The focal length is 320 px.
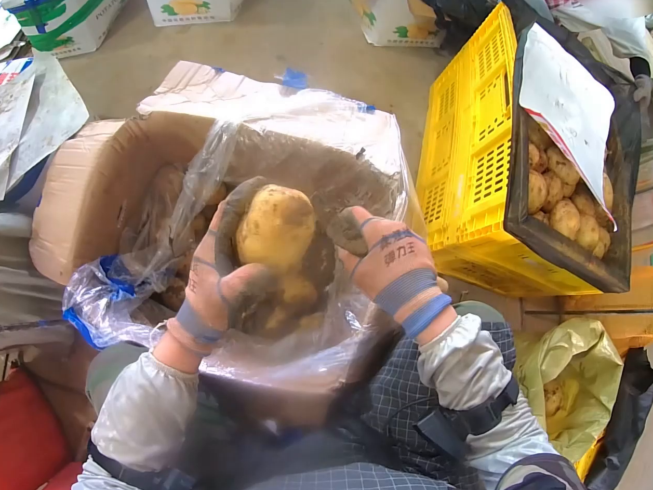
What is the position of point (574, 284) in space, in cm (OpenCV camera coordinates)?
(59.3, 8.2, 58.9)

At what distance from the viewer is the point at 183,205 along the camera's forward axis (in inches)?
20.74

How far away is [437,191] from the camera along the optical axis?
75.3 cm

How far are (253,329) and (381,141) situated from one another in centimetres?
45.7

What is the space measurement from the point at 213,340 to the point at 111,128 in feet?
1.296

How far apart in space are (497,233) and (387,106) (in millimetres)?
621

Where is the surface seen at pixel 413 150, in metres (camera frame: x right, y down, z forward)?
(0.260, -0.283, 0.910)

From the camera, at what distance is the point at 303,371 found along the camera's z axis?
16.32 inches

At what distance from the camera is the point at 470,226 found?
1.794 feet

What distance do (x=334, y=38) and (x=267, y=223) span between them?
3.147 ft

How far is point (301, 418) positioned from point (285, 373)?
0.093m

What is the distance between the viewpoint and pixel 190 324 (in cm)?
27.0

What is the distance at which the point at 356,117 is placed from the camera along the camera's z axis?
520mm

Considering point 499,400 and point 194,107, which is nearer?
point 499,400

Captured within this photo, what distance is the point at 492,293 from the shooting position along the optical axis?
0.858 metres

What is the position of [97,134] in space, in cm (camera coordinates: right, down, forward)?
(-37.7, -19.4, 41.2)

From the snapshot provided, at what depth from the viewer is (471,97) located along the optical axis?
0.674 metres

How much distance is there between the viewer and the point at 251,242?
0.936 ft

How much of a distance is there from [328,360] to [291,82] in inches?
18.54
